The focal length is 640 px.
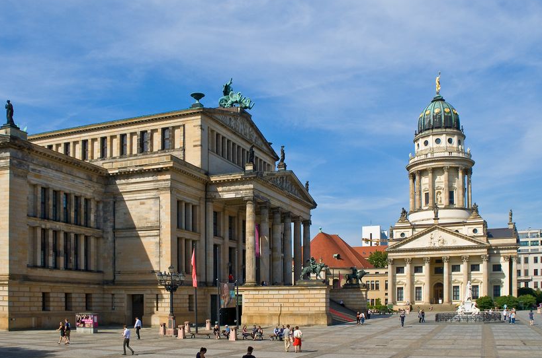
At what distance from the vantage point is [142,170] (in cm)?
5901

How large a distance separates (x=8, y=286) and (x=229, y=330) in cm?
1686

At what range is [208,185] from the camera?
2555 inches

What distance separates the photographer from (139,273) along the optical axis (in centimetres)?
5839

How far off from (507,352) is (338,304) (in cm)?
4057

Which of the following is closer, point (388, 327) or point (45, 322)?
point (45, 322)

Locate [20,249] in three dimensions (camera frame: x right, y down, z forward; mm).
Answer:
(-19258, 5424, 48717)

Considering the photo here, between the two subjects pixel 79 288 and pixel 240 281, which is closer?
pixel 79 288

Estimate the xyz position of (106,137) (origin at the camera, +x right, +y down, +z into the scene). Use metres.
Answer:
(-17.47, -4.48, 67.78)

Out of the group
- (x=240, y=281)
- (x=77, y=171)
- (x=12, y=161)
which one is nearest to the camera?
(x=12, y=161)

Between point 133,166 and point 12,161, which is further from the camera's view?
point 133,166

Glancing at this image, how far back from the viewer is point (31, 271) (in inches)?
1963

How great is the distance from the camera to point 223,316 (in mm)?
64589

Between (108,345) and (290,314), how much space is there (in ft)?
80.7

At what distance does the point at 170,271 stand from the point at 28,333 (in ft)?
37.2

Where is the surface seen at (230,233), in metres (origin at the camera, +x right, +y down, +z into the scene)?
(-4.55, 6.14, 71.89)

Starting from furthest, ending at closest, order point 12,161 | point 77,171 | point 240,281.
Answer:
point 240,281 → point 77,171 → point 12,161

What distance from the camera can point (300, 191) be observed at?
79373 millimetres

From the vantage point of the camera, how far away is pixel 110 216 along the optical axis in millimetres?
60298

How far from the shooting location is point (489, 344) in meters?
41.2

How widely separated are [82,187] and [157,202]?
22.5 ft

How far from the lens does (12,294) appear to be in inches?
1865

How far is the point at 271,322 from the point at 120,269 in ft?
49.3
